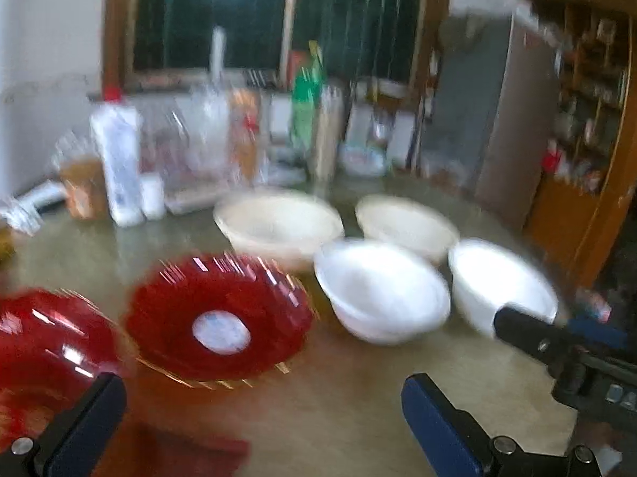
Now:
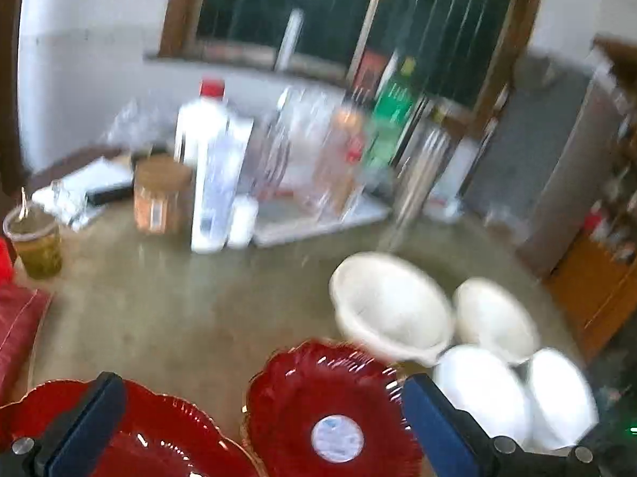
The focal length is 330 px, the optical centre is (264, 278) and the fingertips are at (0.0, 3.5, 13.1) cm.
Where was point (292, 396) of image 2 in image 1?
[172, 299]
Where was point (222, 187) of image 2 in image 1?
[124, 164]
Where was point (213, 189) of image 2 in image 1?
[117, 167]
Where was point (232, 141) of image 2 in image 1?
[124, 126]
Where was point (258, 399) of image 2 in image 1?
[138, 305]
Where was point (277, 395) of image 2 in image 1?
[156, 301]
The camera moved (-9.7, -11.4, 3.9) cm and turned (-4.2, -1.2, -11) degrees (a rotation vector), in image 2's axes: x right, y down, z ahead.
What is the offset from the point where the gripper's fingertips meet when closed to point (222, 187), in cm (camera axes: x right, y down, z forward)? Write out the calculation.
In image 1: (124, 164)
Lens distortion: too large to triangulate
Depth by eye ≈ 34.1 cm
Right of the camera ≈ -4.4 cm
Down from the camera ≈ -9.8 cm
From the fingertips = (right, down, depth) - fingertips = (-4.4, -9.8, 34.1) - (0.0, 3.5, 13.1) = (-4.4, -13.3, 21.0) cm
Between the fingers? no
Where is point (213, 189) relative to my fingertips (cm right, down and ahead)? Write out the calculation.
In image 1: (117, 167)
Lens distortion: too large to triangulate
Depth by eye ≈ 33.9 cm
Right of the camera ≈ -5.4 cm
Down from the camera ≈ -9.5 cm
From the fingertips = (right, down, depth) - fingertips = (-5.4, -9.5, 33.9) - (0.0, 3.5, 13.1) = (-5.4, -13.0, 20.8) cm
Between the fingers? no
